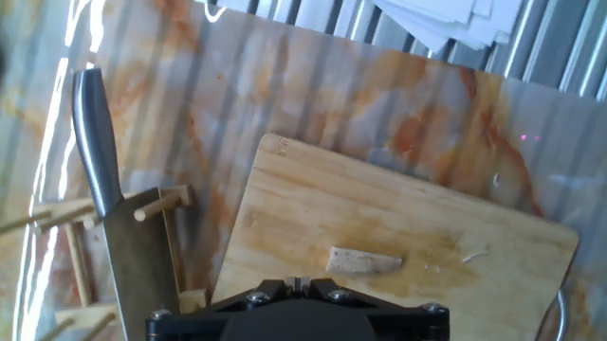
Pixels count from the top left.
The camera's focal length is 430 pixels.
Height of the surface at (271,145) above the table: 17 mm
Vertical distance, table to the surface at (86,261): 0 mm
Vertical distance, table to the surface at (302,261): 16 mm
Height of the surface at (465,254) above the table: 17 mm
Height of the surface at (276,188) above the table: 17 mm
